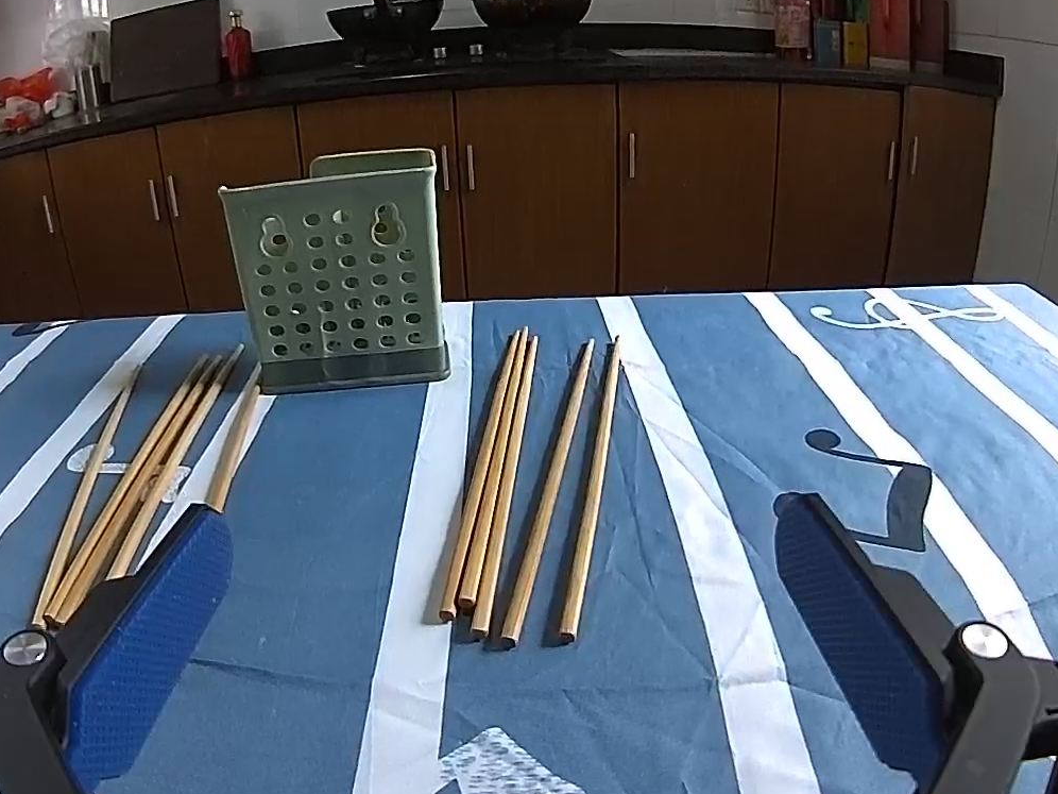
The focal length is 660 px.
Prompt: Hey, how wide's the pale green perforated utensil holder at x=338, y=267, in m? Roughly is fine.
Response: 0.13 m

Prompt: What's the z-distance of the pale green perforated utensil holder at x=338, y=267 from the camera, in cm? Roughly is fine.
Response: 39 cm

